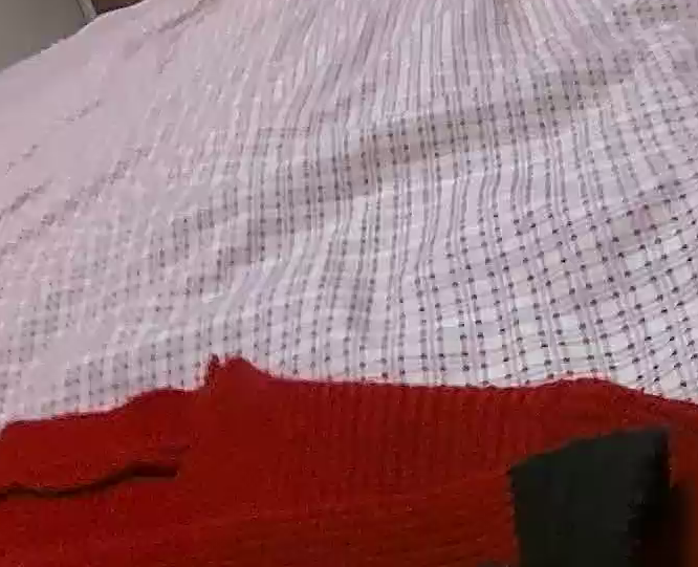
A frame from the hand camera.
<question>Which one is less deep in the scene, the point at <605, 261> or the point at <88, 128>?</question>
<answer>The point at <605, 261>.</answer>
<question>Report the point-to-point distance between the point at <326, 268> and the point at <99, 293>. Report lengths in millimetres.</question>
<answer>Approximately 125 millimetres.</answer>
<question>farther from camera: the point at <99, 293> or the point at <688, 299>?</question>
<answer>The point at <99, 293>.</answer>
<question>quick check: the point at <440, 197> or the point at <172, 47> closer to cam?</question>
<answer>The point at <440, 197>.</answer>
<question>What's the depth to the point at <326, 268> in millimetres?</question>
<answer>Approximately 296 millimetres.</answer>
